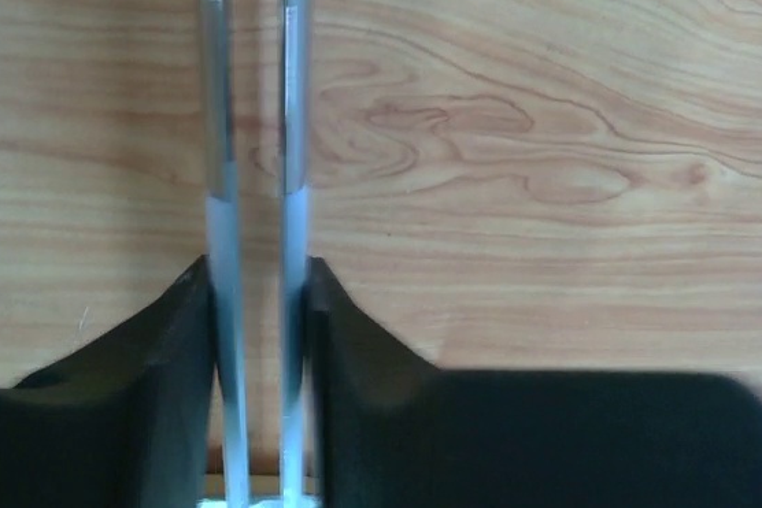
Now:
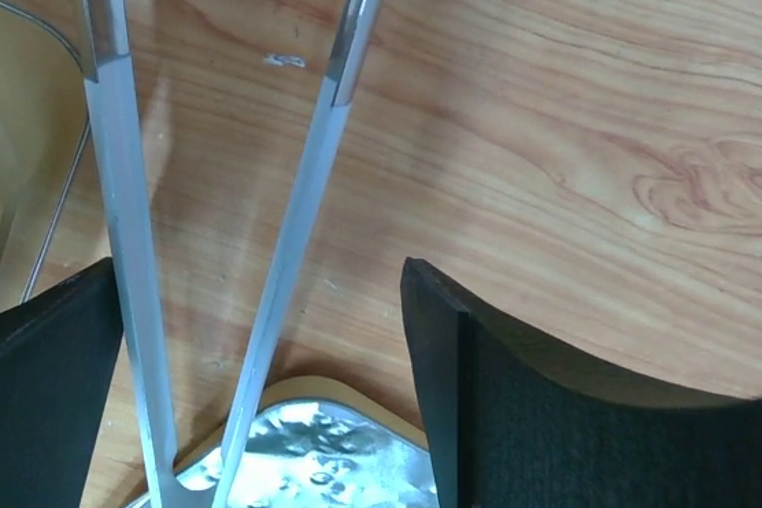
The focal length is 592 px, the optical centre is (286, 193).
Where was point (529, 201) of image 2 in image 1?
[148, 209]
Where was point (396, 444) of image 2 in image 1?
hidden
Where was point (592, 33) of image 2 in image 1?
[127, 11]
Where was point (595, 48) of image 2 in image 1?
[138, 27]
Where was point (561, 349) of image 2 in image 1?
on the gripper
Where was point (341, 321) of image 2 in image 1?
out of view
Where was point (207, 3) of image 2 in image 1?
out of view
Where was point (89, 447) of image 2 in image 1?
on the gripper
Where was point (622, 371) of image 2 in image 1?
on the gripper
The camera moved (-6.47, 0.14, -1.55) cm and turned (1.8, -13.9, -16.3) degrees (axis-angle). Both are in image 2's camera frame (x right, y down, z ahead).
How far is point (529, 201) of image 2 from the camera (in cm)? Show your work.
Match in image 1: (148, 209)
Lens distortion: small
Without the rotation = (148, 209) rotated by (-1.8, 13.9, 16.3) degrees = (291, 208)
Parallax in x = 291 - 529 = -238 px
Pixels from centre = 291 - 286 = 5 px
Depth = (focal length × move right - pixels from centre × move ahead) / parallax = (592 × (-6.47) - 5 × (-1.55)) / (-238) = (-3830.24 - (-7.75)) / (-238) = -3822.49 / (-238) = 16.1 cm
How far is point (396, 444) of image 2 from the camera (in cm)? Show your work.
Match in image 1: hidden, so can't triangulate
Depth ≈ 18.9 cm
